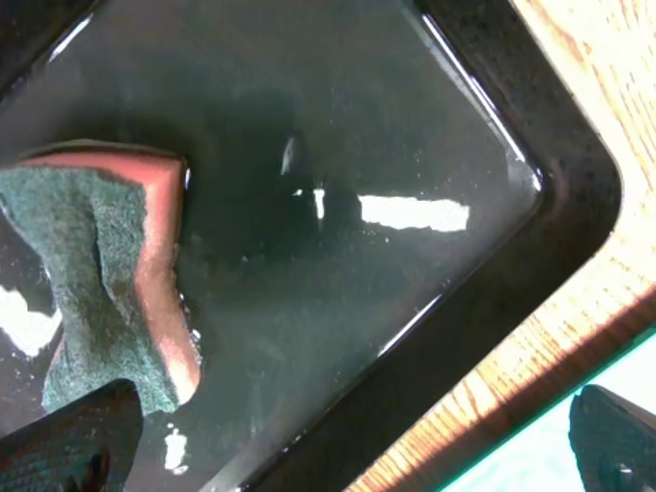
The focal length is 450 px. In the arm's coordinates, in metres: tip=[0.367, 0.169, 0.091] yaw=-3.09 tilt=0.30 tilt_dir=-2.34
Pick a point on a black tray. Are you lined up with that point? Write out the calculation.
Black tray: pixel (577, 185)
Spot straight below the gripper: (303, 272)
Offset right in the image ≈ 0.107 m
Offset up in the image ≈ 0.038 m
Image right, in the arm's axes = (cos(yaw), sin(yaw)) = (cos(-3.09), sin(-3.09)) = (-0.999, -0.052)
Image up, in the arm's axes = (-sin(yaw), cos(yaw)) = (0.052, -0.999)
Move = offset right × image right + offset up × image up = 0.107 × (-0.999, -0.052) + 0.038 × (0.052, -0.999) = (-0.105, -0.044) m
Goal = tip + move = (0.367, 0.169) + (-0.105, -0.044) = (0.262, 0.125) m
Distance to move = √((-0.105)² + (-0.044)²) = 0.114 m
Lined up (within 0.02 m)? 0.114 ≥ 0.02, so no
